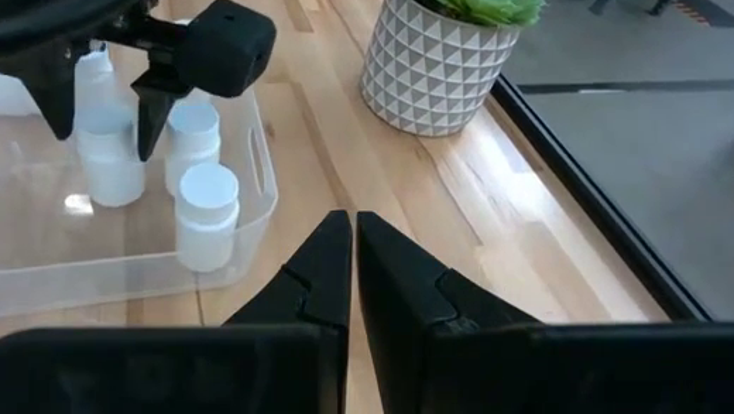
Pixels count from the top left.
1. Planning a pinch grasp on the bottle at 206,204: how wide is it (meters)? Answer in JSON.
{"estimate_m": 0.038}
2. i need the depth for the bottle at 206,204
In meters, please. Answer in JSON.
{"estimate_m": 0.268}
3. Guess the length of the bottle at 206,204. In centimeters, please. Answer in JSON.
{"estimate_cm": 7.1}
